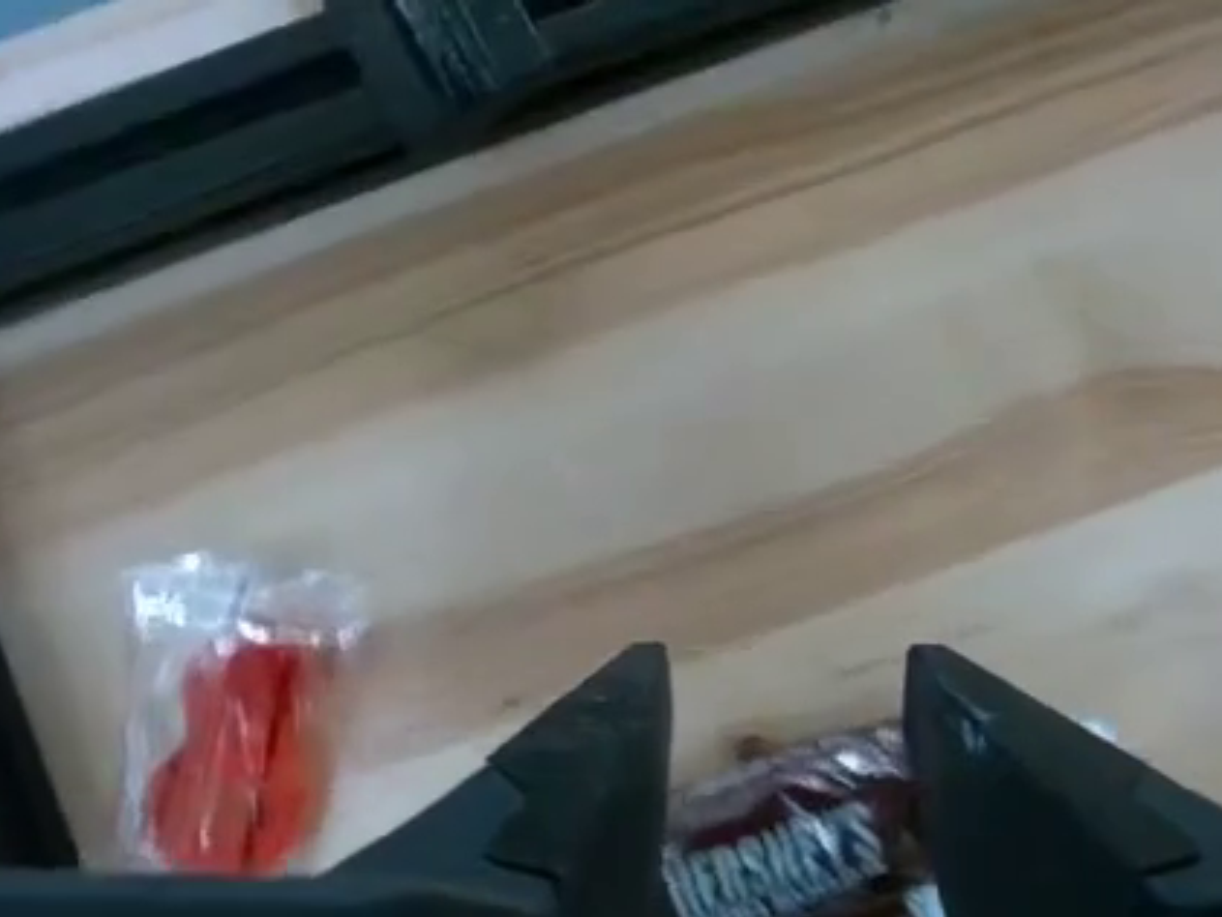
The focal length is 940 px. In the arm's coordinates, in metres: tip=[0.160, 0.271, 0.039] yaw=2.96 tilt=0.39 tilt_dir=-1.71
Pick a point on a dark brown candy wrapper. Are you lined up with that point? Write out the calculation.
Dark brown candy wrapper: at (793, 845)
Going straight down, the gripper lands at: (777, 652)
Gap right in the picture ≈ 0.002 m
Gap up in the picture ≈ -0.031 m
Picture right, in the arm's axes = (cos(yaw), sin(yaw)) = (cos(2.96), sin(2.96)) = (-0.984, 0.181)
Picture up, in the arm's axes = (-sin(yaw), cos(yaw)) = (-0.181, -0.984)
Move = gap right * picture right + gap up * picture up = 0.002 * (-0.984, 0.181) + (-0.031) * (-0.181, -0.984) = (0.004, 0.031) m
Target = tip + move = (0.160, 0.271) + (0.004, 0.031) = (0.164, 0.302) m
Distance to move = sqrt(0.004^2 + 0.031^2) = 0.031 m
Lined up (within 0.02 m)? 0.031 >= 0.02, so no
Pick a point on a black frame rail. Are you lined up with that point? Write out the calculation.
Black frame rail: at (378, 88)
Going straight down, the gripper lands at: (777, 652)
Gap right in the picture ≈ -0.059 m
Gap up in the picture ≈ 0.086 m
Picture right, in the arm's axes = (cos(yaw), sin(yaw)) = (cos(2.96), sin(2.96)) = (-0.984, 0.181)
Picture up, in the arm's axes = (-sin(yaw), cos(yaw)) = (-0.181, -0.984)
Move = gap right * picture right + gap up * picture up = -0.059 * (-0.984, 0.181) + 0.086 * (-0.181, -0.984) = (0.042, -0.095) m
Target = tip + move = (0.160, 0.271) + (0.042, -0.095) = (0.202, 0.176) m
Distance to move = sqrt(0.042^2 + (-0.095)^2) = 0.104 m
Lined up (within 0.02 m)? 0.104 >= 0.02, so no
